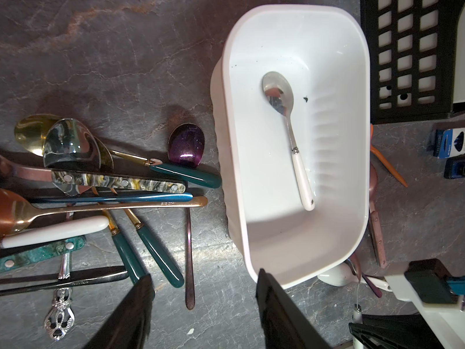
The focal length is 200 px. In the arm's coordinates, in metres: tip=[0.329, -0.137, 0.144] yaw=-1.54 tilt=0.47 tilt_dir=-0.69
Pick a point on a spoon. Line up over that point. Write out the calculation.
Spoon: pixel (276, 87)
Going straight down, the gripper lands at: (170, 210)
Gap right in the picture ≈ 0.129 m
Gap up in the picture ≈ 0.128 m
Picture right, in the arm's axes = (cos(yaw), sin(yaw)) = (cos(-1.54), sin(-1.54)) = (0.031, -1.000)
Picture up, in the arm's axes = (-sin(yaw), cos(yaw)) = (1.000, 0.031)
Move = gap right · picture right + gap up · picture up = 0.129 · (0.031, -1.000) + 0.128 · (1.000, 0.031) = (0.132, -0.125) m
Target = tip + move = (0.329, -0.137) + (0.132, -0.125) = (0.461, -0.262) m
Distance to move = √(0.132² + (-0.125)²) = 0.182 m
Already lined up (within 0.02 m)? 0.182 ≥ 0.02, so no
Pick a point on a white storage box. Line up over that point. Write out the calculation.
White storage box: pixel (304, 41)
Going straight down, the gripper lands at: (170, 210)
Gap right in the picture ≈ 0.150 m
Gap up in the picture ≈ 0.171 m
Picture right, in the arm's axes = (cos(yaw), sin(yaw)) = (cos(-1.54), sin(-1.54)) = (0.031, -1.000)
Picture up, in the arm's axes = (-sin(yaw), cos(yaw)) = (1.000, 0.031)
Move = gap right · picture right + gap up · picture up = 0.150 · (0.031, -1.000) + 0.171 · (1.000, 0.031) = (0.176, -0.145) m
Target = tip + move = (0.329, -0.137) + (0.176, -0.145) = (0.505, -0.282) m
Distance to move = √(0.176² + (-0.145)²) = 0.228 m
Already lined up (within 0.02 m)? 0.228 ≥ 0.02, so no
